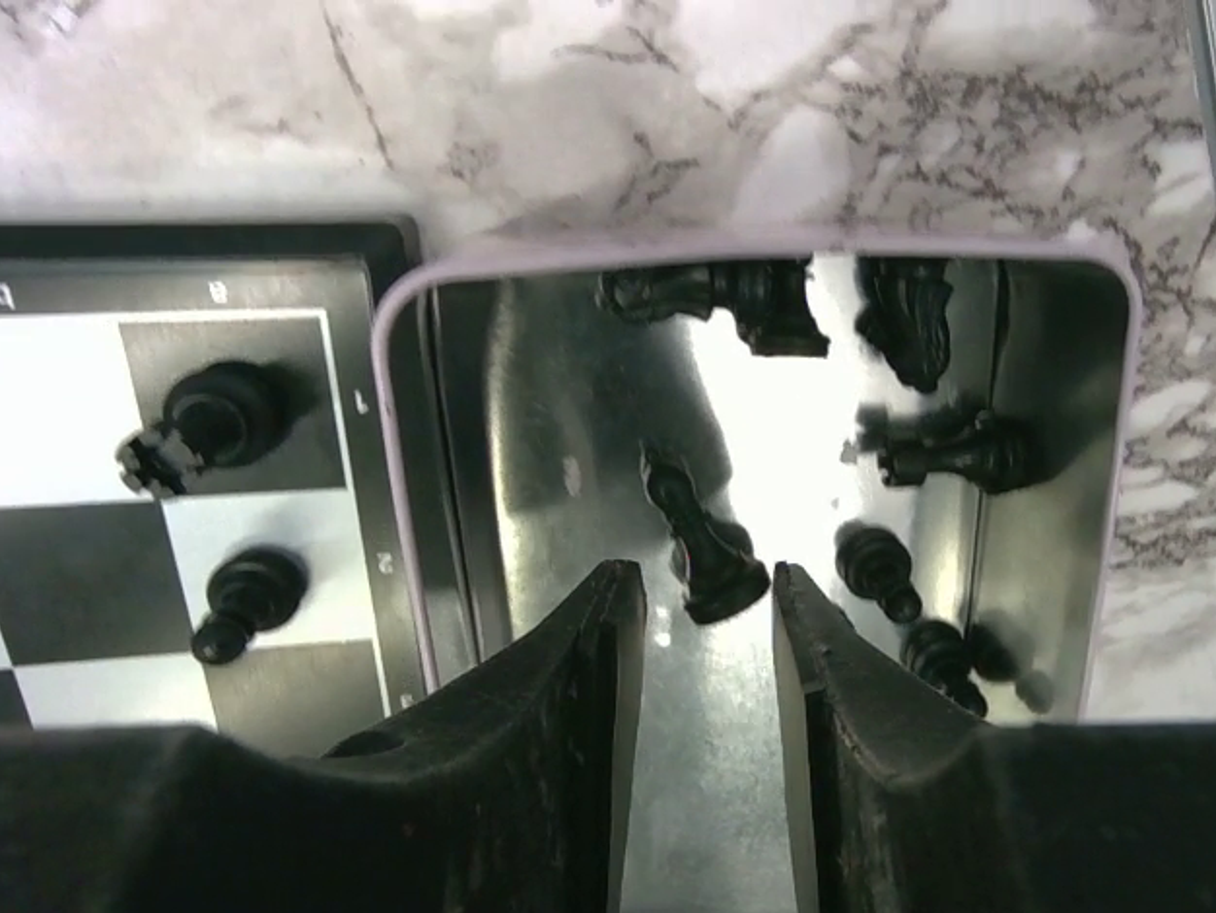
gripper aperture needed for the small black pawn at pixel 259,583? (Unit: centimetres)
=> Close to 1.4 centimetres.
Where along the depth axis is the small black pawn at pixel 259,583, counting from the camera? (Unit: centimetres)
=> It's 15.1 centimetres away.
Actual length of the small black pawn at pixel 259,583, please. (Unit: centimetres)
=> About 2.2 centimetres, I think.
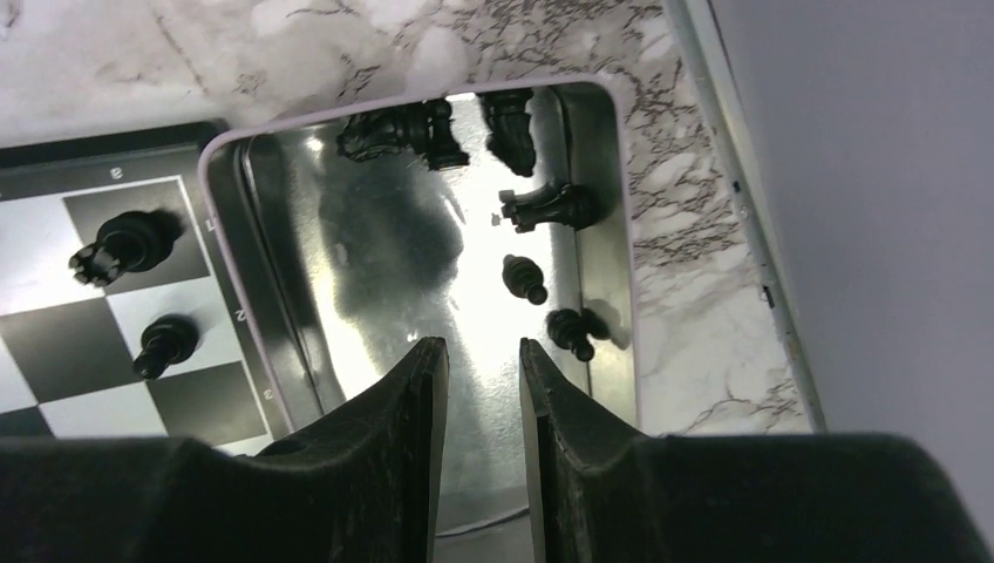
gripper aperture needed for the black pawn at pixel 170,337? (Unit: centimetres)
=> Close to 1.5 centimetres.
Where along the depth axis is the black pawn at pixel 170,337, counting from the camera? (Unit: centimetres)
=> It's 16.3 centimetres away.
Actual length of the black pawn at pixel 170,337, please. (Unit: centimetres)
=> About 2.2 centimetres, I think.
